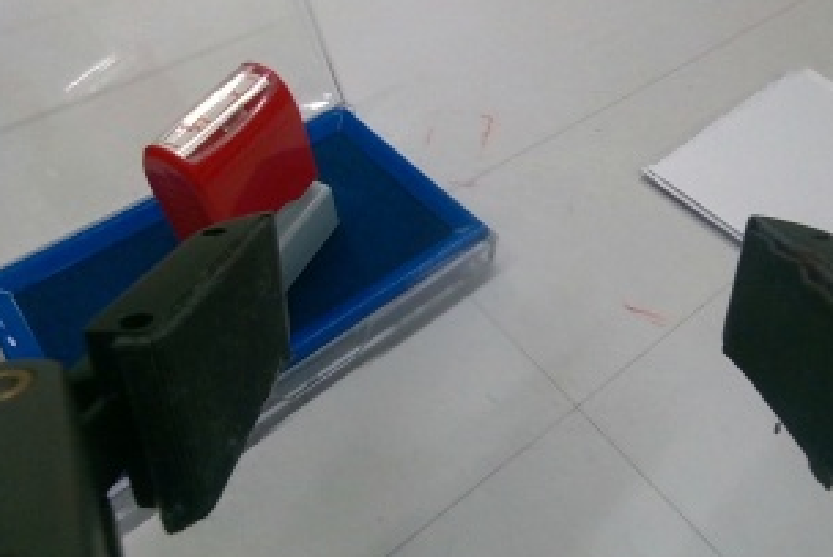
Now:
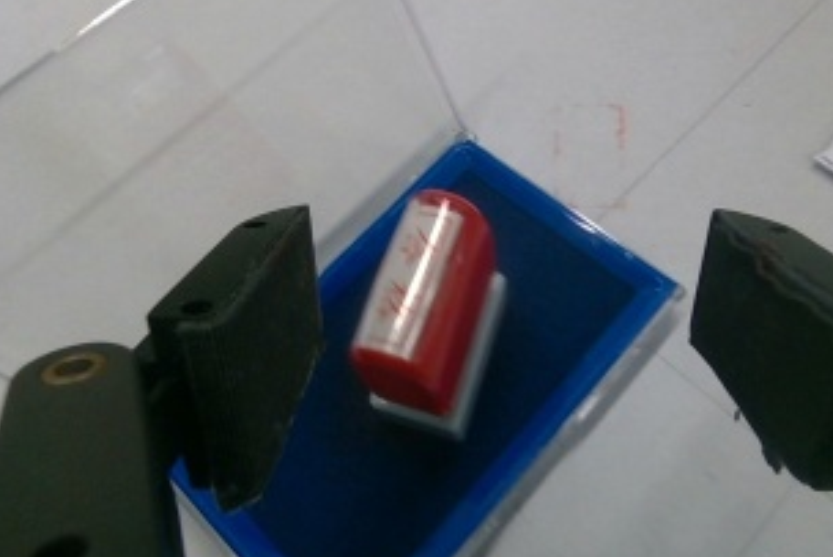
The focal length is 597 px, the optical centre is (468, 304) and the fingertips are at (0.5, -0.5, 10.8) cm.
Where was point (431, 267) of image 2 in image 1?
[225, 103]
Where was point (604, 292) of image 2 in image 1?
[424, 227]
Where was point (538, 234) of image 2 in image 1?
[386, 184]
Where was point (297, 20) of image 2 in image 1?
[242, 25]
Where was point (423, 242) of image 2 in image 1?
[222, 84]
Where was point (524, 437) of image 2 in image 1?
[316, 323]
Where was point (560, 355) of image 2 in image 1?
[370, 269]
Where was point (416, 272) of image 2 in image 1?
[207, 100]
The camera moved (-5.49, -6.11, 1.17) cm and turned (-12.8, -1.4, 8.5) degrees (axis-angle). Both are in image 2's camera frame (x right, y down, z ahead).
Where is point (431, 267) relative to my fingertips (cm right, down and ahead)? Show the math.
Match in image 1: (225, 103)
Lens distortion: small
With the camera's turn undone = (225, 103) rotated by (12.8, 1.4, -8.5) degrees = (178, -14)
Parallax in y = -14 − 267 = -281 px
Pixels from centre = -14 − 304 = -318 px
Depth = (focal length × move down − pixels from centre × move ahead) ÷ parallax = (597 × (-6.11) − (-318) × 1.17) ÷ (-281) = (-3647.67 − (-372.06)) ÷ (-281) = -3275.61 ÷ (-281) = 11.7 cm
Right of the camera = (x − centre x) × depth ÷ focal length = (431 − 468) × 11.7 ÷ 597 = -0.7 cm
Down from the camera = (y − centre y) × depth ÷ focal length = (267 − 304) × 11.7 ÷ 597 = -0.7 cm
From the fingertips = (right, down, depth) − fingertips = (-0.7, -0.7, 11.7) − (0.5, -0.5, 10.8) = (-1.2, -0.2, 0.9) cm
Would closing now pinch that exact spot? maybe
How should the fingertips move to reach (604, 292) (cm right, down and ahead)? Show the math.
Match in image 1: (424, 227)
Lens distortion: small
With the camera's turn undone = (424, 227) rotated by (12.8, 1.4, -8.5) degrees = (415, 93)
Parallax in y = 93 − 292 = -199 px
Pixels from centre = 93 − 304 = -211 px
Depth = (focal length × move down − pixels from centre × move ahead) ÷ parallax = (597 × (-6.11) − (-211) × 1.17) ÷ (-199) = (-3647.67 − (-246.87)) ÷ (-199) = -3400.8 ÷ (-199) = 17.1 cm
Right of the camera = (x − centre x) × depth ÷ focal length = (604 − 468) × 17.1 ÷ 597 = 3.9 cm
Down from the camera = (y − centre y) × depth ÷ focal length = (292 − 304) × 17.1 ÷ 597 = -0.3 cm
From the fingertips = (right, down, depth) − fingertips = (3.9, -0.3, 17.1) − (0.5, -0.5, 10.8) = (3.4, 0.2, 6.3) cm
Would closing now pinch that exact spot? no
